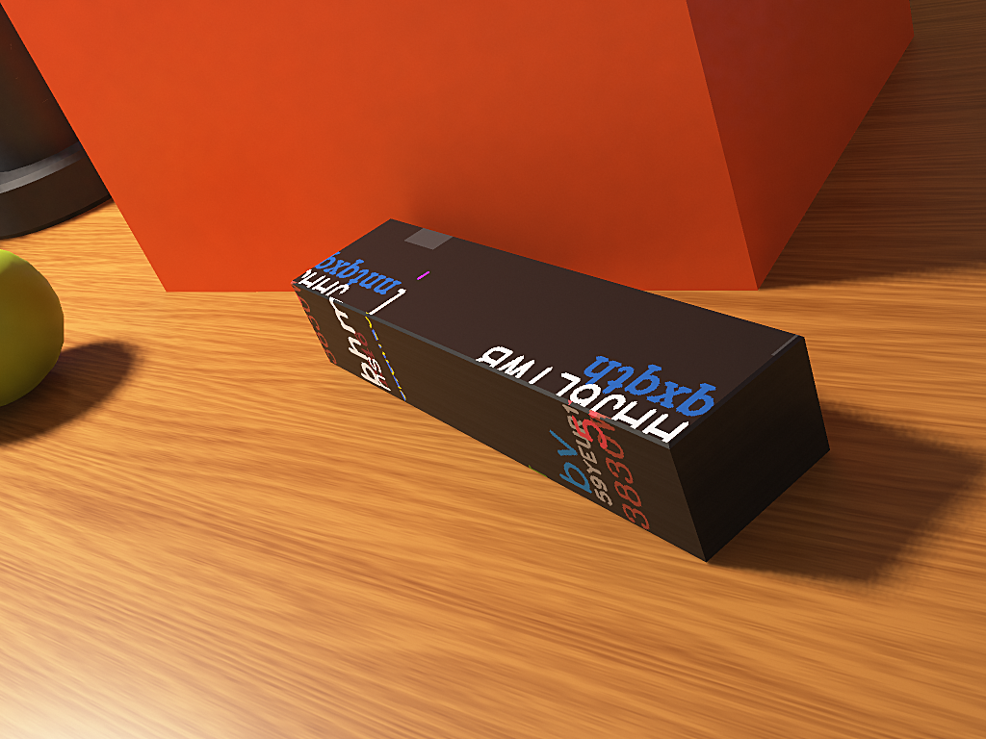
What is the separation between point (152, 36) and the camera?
420 mm

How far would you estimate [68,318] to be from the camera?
542 millimetres

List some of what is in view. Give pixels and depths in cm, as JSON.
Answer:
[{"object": "box", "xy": [578, 377], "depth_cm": 27.5}]

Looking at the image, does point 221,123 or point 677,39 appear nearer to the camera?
point 677,39

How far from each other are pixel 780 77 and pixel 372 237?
0.495ft

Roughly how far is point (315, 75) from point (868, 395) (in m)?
0.221

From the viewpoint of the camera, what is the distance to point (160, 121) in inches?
17.70

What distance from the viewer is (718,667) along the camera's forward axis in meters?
0.233

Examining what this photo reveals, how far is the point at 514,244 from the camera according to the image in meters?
0.391

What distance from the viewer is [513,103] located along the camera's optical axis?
35.3 cm

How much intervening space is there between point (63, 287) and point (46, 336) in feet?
0.435

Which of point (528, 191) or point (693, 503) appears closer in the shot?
point (693, 503)

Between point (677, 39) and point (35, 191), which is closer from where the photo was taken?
point (677, 39)

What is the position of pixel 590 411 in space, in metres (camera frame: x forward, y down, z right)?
(0.261, 0.010, 0.023)

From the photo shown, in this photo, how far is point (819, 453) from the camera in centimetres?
27.3

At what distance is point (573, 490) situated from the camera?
0.296 meters

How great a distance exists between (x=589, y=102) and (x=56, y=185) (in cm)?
45.2

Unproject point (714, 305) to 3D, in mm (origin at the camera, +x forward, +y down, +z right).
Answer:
(351, -21, 71)
